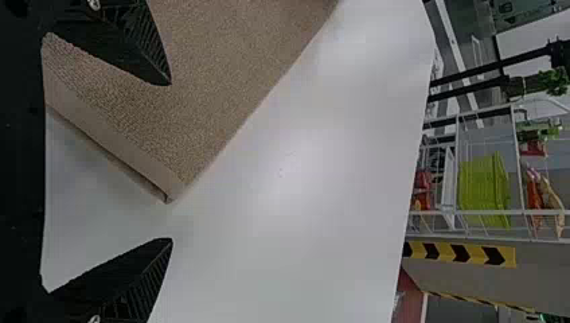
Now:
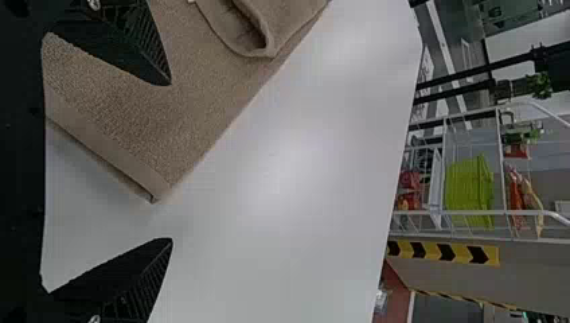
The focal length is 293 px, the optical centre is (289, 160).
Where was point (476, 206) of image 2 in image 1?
[492, 206]
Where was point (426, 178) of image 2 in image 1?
[439, 177]
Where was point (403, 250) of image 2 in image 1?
[416, 252]
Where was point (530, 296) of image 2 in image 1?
[550, 299]
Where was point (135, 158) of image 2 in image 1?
[148, 156]
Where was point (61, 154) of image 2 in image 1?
[72, 151]
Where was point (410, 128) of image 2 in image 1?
[424, 126]
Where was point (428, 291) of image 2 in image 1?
[441, 293]
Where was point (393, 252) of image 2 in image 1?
[405, 253]
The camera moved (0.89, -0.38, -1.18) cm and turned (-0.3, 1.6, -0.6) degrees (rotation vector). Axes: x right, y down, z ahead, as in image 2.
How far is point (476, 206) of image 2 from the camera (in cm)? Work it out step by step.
Same point in image 1: (492, 206)
Lens distortion: small
Corrected for the turn = (492, 206) rotated by (0.3, -1.6, 0.6) degrees = (479, 206)
Parallax in x = 479 − 476 = 3 px, too small to triangulate
Depth ≈ 142.9 cm
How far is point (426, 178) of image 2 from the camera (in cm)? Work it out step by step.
Same point in image 1: (439, 177)
Lens distortion: small
Corrected for the turn = (439, 177) rotated by (0.3, -1.6, 0.6) degrees = (429, 177)
Parallax in x = 429 − 426 = 3 px, too small to triangulate
Depth ≈ 238.7 cm
